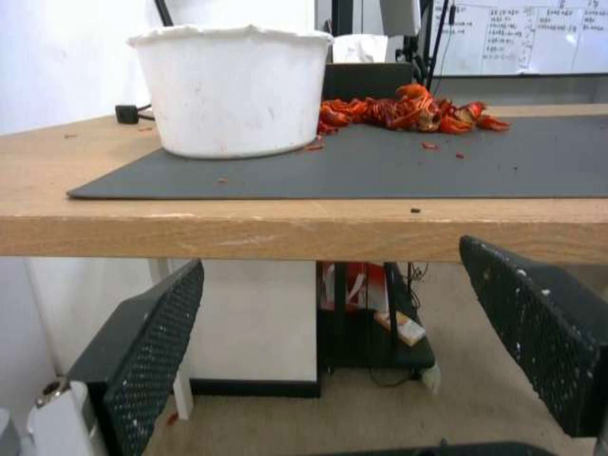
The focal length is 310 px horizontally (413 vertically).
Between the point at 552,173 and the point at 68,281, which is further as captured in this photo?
the point at 68,281

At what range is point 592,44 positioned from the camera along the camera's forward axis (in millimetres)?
2273

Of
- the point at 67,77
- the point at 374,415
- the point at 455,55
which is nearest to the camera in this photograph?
the point at 67,77

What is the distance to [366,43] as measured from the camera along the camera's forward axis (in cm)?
71.2

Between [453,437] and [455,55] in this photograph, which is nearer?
[453,437]

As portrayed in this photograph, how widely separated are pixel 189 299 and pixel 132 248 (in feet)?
0.373

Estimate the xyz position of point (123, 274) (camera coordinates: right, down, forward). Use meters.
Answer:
(-0.592, 0.103, 1.012)

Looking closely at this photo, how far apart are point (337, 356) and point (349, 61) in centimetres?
74.7

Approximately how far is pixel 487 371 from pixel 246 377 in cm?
89.0

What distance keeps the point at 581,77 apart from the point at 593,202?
3186mm

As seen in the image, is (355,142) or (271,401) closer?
(355,142)

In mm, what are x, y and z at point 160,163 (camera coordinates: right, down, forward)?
(-139, -51, 300)

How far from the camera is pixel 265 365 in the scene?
3.456 feet

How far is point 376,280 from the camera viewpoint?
1.285 meters

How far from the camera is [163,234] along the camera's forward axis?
192 millimetres

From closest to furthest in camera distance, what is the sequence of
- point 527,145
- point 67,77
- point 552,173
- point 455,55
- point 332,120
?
point 552,173
point 527,145
point 332,120
point 67,77
point 455,55

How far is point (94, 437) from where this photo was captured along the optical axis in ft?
0.212

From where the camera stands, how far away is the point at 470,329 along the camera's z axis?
1.331 metres

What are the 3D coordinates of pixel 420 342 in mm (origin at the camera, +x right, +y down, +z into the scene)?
(433, 304, 1143)

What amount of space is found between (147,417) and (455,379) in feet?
4.120

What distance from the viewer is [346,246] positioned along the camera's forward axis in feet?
0.619

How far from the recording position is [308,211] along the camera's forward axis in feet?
0.640

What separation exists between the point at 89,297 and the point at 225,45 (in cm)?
104.8
